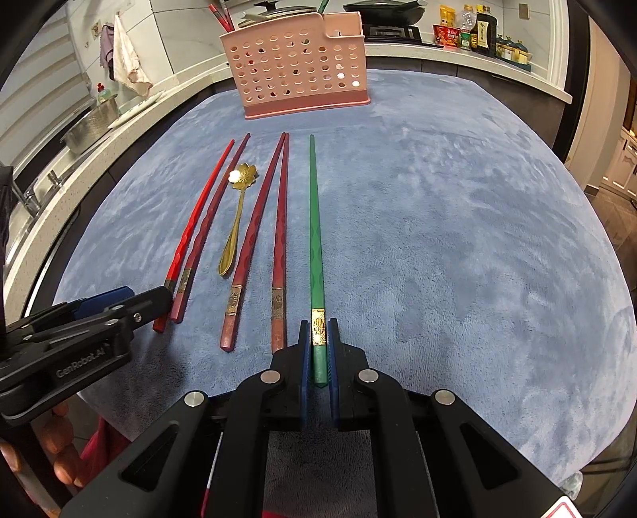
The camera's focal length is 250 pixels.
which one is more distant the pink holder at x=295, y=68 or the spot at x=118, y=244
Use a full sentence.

Looking at the pink holder at x=295, y=68 and the spot at x=118, y=244, the one further back is the pink holder at x=295, y=68.

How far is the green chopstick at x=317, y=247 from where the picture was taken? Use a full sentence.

The distance between the lens and the green chopstick at x=317, y=247 is 15.5 centimeters.

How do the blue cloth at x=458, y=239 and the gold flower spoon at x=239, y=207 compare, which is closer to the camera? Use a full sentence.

Out of the blue cloth at x=458, y=239 and the gold flower spoon at x=239, y=207, closest to the camera is the blue cloth.

